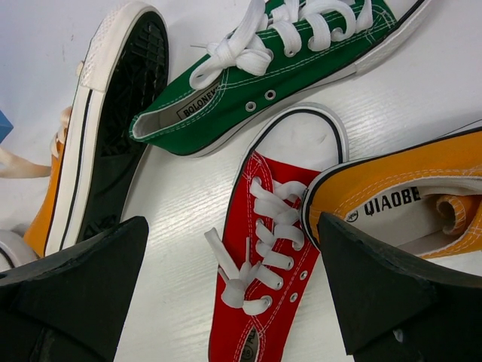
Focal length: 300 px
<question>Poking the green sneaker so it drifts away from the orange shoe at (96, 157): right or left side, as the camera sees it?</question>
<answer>left</answer>
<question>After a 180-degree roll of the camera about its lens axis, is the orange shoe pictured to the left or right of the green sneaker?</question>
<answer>right</answer>
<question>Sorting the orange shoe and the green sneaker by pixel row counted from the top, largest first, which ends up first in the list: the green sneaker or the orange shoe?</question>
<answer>the orange shoe</answer>
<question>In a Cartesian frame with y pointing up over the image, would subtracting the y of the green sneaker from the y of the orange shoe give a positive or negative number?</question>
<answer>negative</answer>
